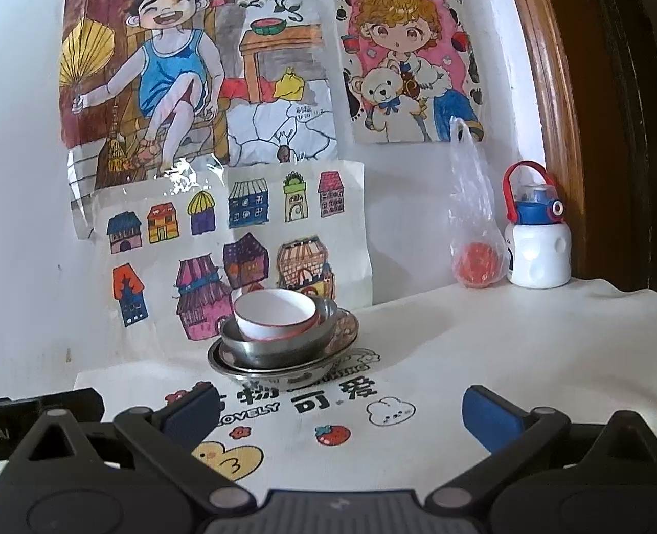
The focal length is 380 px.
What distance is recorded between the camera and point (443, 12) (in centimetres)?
53.0

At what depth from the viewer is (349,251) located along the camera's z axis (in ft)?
1.77

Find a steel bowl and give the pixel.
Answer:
(281,345)

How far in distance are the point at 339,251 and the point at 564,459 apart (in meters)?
0.47

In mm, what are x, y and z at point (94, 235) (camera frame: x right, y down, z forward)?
(-299, -45, 418)

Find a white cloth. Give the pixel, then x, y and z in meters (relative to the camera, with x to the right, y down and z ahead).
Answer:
[516,350], at (0.196, 0.085, 0.353)

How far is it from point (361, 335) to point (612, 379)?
0.964 feet

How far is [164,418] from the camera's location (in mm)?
89

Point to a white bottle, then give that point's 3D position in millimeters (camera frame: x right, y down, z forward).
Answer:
(537, 243), at (303, -39, 493)

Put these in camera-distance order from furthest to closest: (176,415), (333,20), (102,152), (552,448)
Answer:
(333,20) → (102,152) → (176,415) → (552,448)

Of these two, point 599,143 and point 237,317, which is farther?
point 599,143

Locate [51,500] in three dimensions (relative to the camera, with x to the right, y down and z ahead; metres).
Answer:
(-0.047, 0.037, 0.041)

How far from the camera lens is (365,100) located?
51.4cm

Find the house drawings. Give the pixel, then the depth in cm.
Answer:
(235,248), 48.1 cm

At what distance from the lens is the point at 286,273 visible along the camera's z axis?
513 mm

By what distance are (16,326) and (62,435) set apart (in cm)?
49.6

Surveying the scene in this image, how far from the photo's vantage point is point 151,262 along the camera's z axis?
450 mm

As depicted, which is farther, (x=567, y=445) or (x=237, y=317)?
(x=237, y=317)

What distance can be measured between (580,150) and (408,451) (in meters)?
0.55

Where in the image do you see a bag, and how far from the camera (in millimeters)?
[475,227], 514 millimeters

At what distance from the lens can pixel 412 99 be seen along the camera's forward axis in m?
0.54

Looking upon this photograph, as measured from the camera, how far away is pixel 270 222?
498 millimetres

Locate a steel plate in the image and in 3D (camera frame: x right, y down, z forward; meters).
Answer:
(337, 345), at (0.009, 0.079, 0.375)
